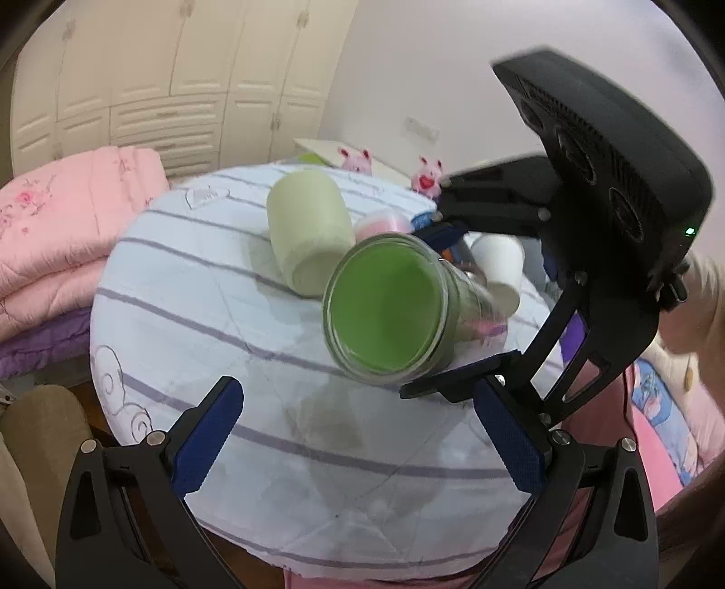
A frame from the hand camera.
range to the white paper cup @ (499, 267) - 10 inches
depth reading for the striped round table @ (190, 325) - 7 inches
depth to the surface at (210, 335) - 7 inches
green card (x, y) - No green card visible
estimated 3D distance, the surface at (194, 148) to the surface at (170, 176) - 10 inches
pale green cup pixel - (308, 230)
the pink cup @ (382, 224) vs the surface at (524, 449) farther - The pink cup @ (382, 224)
